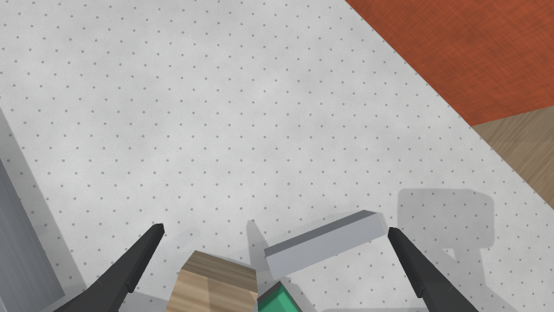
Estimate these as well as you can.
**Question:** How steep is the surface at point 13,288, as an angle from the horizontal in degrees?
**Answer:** 90°

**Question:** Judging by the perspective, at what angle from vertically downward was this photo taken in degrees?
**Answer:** 8°

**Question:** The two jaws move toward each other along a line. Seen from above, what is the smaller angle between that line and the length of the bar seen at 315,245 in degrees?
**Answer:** 21°

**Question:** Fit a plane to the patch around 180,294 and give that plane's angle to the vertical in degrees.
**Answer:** 90°

